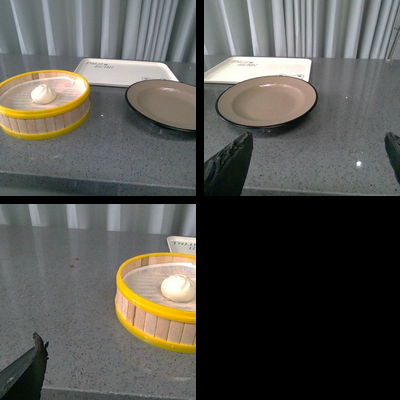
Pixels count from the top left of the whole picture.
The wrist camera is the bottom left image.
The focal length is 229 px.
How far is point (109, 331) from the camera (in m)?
0.35
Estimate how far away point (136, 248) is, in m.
0.69
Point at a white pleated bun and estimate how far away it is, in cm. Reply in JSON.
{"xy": [178, 286], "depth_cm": 36.4}
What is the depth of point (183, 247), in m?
0.71
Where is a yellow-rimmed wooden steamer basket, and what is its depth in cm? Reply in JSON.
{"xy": [183, 328], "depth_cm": 29.5}
